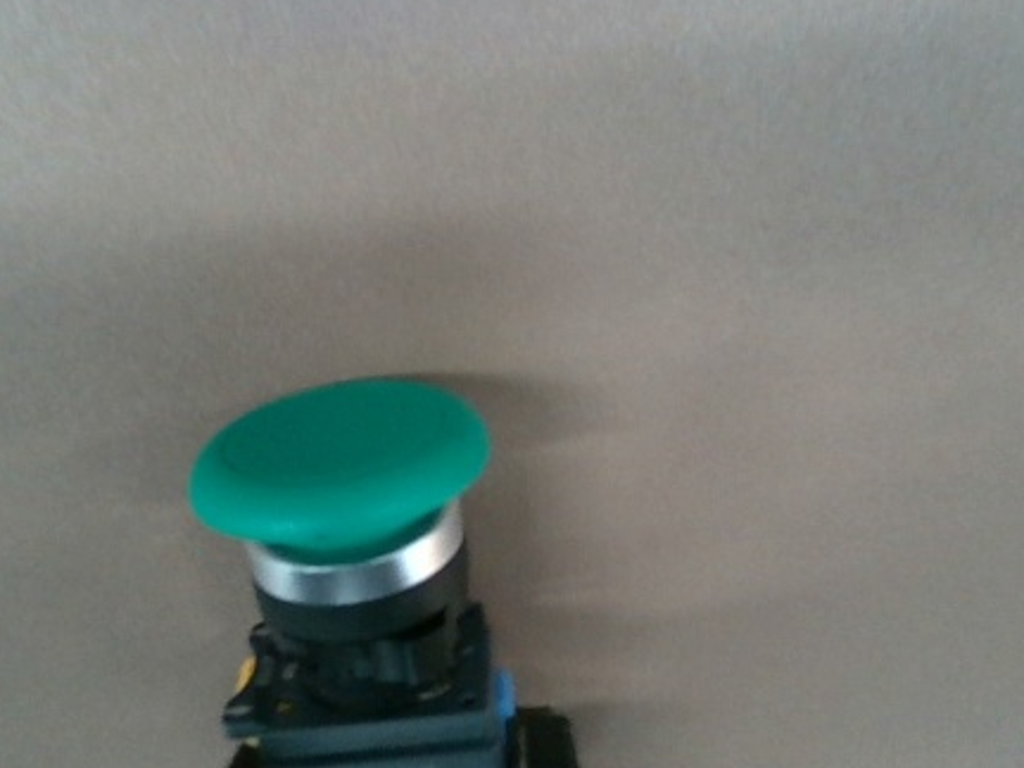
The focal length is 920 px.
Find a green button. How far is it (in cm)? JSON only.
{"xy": [333, 471], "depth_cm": 11.3}
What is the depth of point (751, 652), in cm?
15.4
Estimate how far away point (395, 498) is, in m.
0.111
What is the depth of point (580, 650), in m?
0.152
